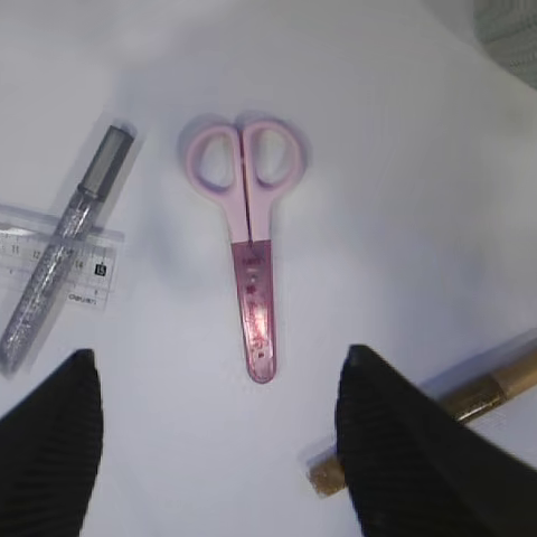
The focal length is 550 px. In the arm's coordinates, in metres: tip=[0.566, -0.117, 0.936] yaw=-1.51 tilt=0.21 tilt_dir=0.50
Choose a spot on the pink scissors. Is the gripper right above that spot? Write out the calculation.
Pink scissors: at (247, 229)
Going straight down, the gripper lands at: (237, 233)
Gap right in the image: about 0.005 m
Gap up in the image: about 0.002 m
Image right, in the arm's axes = (cos(yaw), sin(yaw)) = (cos(-1.51), sin(-1.51)) = (0.061, -0.998)
Image up, in the arm's axes = (-sin(yaw), cos(yaw)) = (0.998, 0.061)
Move = gap right * image right + gap up * image up = 0.005 * (0.061, -0.998) + 0.002 * (0.998, 0.061) = (0.002, -0.005) m
Target = tip + move = (0.566, -0.117) + (0.002, -0.005) = (0.568, -0.122) m
Distance to move = sqrt(0.002^2 + (-0.005)^2) = 0.005 m
Lined up (within 0.02 m)? 0.005 < 0.02, so yes
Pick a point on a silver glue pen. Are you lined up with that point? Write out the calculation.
Silver glue pen: at (60, 252)
Going straight down, the gripper lands at: (237, 233)
Gap right in the image: about -0.081 m
Gap up in the image: about -0.009 m
Image right, in the arm's axes = (cos(yaw), sin(yaw)) = (cos(-1.51), sin(-1.51)) = (0.061, -0.998)
Image up, in the arm's axes = (-sin(yaw), cos(yaw)) = (0.998, 0.061)
Move = gap right * image right + gap up * image up = -0.081 * (0.061, -0.998) + (-0.009) * (0.998, 0.061) = (-0.014, 0.080) m
Target = tip + move = (0.566, -0.117) + (-0.014, 0.080) = (0.552, -0.037) m
Distance to move = sqrt((-0.014)^2 + 0.080^2) = 0.081 m
Lined up (within 0.02 m)? 0.081 >= 0.02, so no
